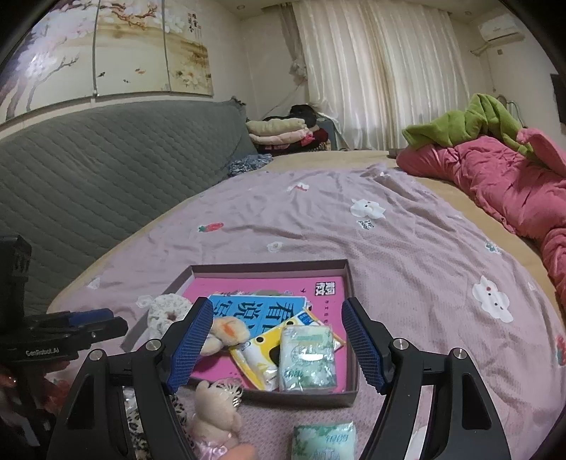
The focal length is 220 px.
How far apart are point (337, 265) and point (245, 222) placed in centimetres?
31.5

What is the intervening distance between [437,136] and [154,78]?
1577 millimetres

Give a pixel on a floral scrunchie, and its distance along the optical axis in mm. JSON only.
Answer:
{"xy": [166, 313], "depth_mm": 289}

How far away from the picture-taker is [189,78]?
4.013 feet

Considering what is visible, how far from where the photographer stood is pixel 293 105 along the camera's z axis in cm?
238.5

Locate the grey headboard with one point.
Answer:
(88, 177)

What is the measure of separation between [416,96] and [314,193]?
8.262 feet

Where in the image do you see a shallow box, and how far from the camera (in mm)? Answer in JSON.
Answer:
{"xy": [350, 395], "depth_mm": 150}

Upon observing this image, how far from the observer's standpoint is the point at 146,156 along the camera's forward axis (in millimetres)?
771

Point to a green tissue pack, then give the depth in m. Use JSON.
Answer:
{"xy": [306, 357], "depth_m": 0.189}

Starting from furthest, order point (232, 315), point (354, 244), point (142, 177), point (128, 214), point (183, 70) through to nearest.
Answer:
point (183, 70) → point (142, 177) → point (128, 214) → point (354, 244) → point (232, 315)

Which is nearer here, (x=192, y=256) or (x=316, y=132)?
(x=192, y=256)

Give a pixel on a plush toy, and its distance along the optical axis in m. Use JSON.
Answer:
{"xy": [226, 333], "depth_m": 0.232}

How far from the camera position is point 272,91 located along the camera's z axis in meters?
2.325

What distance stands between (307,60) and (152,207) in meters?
2.509

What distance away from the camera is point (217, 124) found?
1301 millimetres

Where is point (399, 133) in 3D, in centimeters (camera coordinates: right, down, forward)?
(146.1, -132.4, 213.2)

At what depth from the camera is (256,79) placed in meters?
2.279

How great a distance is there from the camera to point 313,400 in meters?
0.160

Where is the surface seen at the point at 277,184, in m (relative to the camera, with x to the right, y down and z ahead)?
(-0.009, -0.233, 0.851)

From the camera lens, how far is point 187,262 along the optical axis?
469 millimetres

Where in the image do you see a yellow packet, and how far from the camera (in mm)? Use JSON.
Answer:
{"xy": [269, 349], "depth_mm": 227}

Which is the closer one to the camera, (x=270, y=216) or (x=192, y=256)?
(x=192, y=256)
